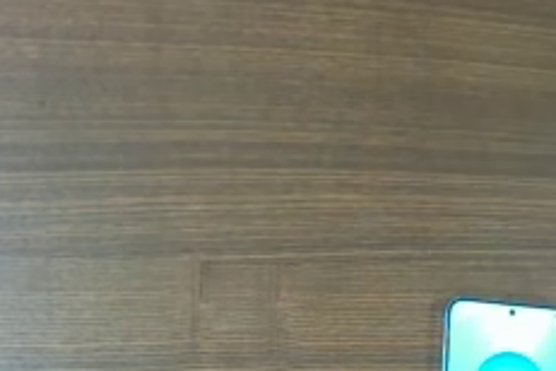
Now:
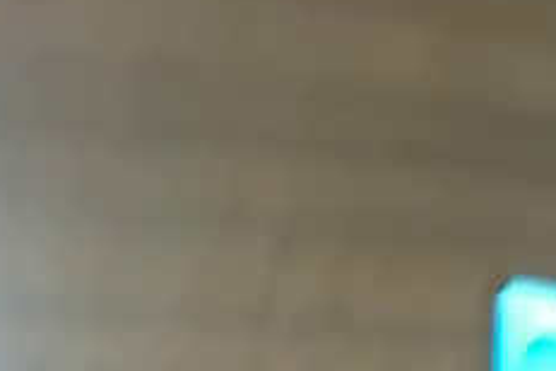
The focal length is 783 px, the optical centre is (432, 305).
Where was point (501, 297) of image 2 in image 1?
[450, 317]
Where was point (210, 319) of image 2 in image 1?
[135, 358]
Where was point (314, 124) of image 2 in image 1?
[241, 128]
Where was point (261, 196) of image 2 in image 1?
[185, 216]
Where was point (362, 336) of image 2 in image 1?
[300, 364]
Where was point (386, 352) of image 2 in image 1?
out of view
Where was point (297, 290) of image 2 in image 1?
[228, 319]
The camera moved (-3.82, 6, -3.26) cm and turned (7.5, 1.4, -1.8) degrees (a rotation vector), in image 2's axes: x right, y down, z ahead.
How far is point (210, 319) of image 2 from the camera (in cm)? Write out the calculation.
In image 1: (135, 358)
Lens distortion: small
Without the rotation = (135, 358) rotated by (-7.5, -1.4, 1.8) degrees = (104, 454)
Disparity in y = 454 - 319 = 135 px
Pixels from centre = 454 - 305 = 149 px
Depth = (focal length * move down - pixels from centre * move ahead) / disparity = (783 * 6 - 149 * (-3.26)) / 135 = (4698 - (-485.74)) / 135 = 5183.74 / 135 = 38.4 cm
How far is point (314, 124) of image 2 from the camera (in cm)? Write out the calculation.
In image 1: (241, 128)
Lens distortion: small
Without the rotation = (241, 128) rotated by (-7.5, -1.4, 1.8) degrees = (229, 226)
Disparity in y = 226 - 124 = 102 px
Pixels from centre = 226 - 305 = -79 px
Depth = (focal length * move down - pixels from centre * move ahead) / disparity = (783 * 6 - (-79) * (-3.26)) / 102 = (4698 - 257.54) / 102 = 4440.46 / 102 = 43.5 cm
